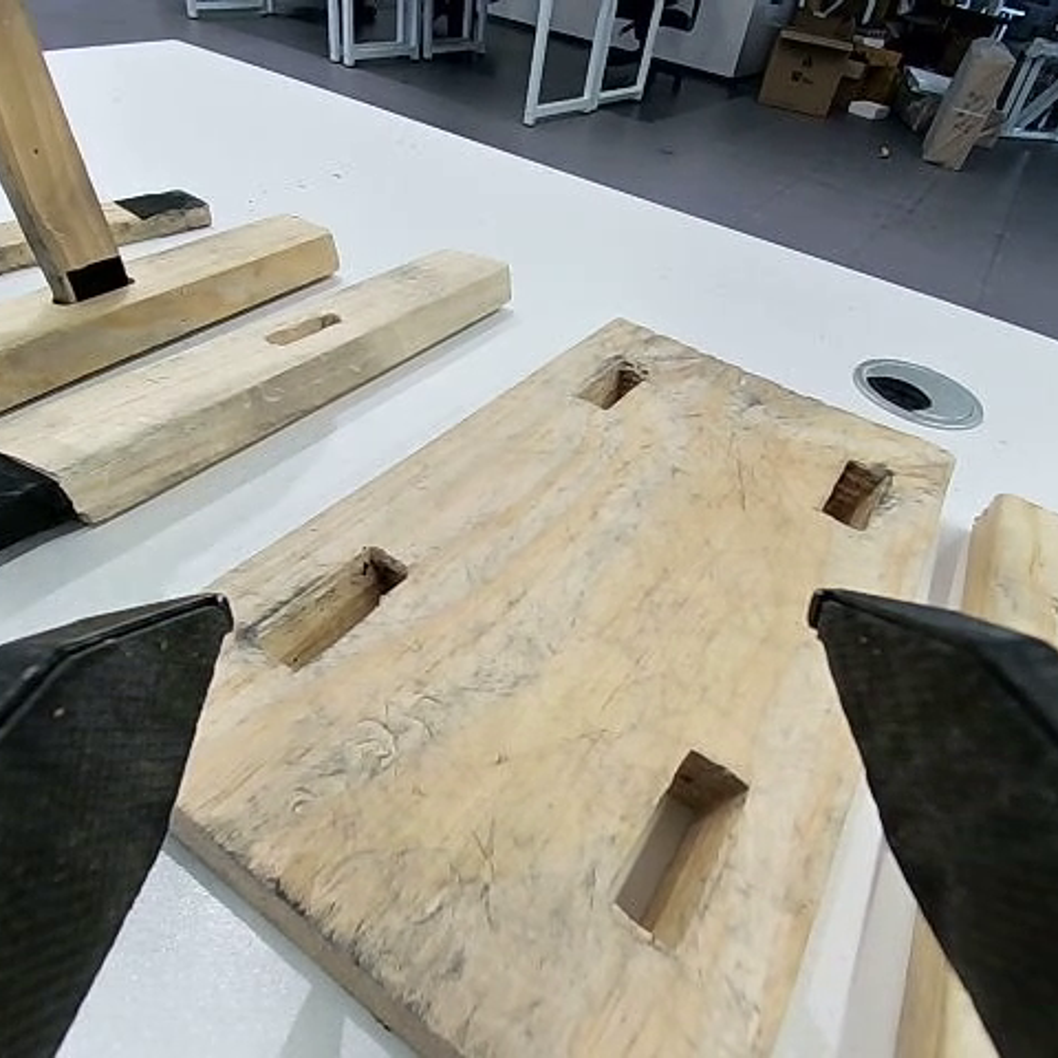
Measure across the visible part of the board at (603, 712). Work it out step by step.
Real size ~ 14.1 cm
Opposite edges: (216, 588), (852, 792)
Size in the image = sqrt((852 - 216)**2 + (792 - 588)**2) = 668 px
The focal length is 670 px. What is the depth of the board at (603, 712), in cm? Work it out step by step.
Distance = focal length * real size / size in the image = 670 * 14.1 / 668 = 14.1 cm
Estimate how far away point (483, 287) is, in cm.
29.8
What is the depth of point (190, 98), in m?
0.489
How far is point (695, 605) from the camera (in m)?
0.166
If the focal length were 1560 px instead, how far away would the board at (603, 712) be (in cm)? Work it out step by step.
Distance = focal length * real size / size in the image = 1560 * 14.1 / 668 = 32.9 cm
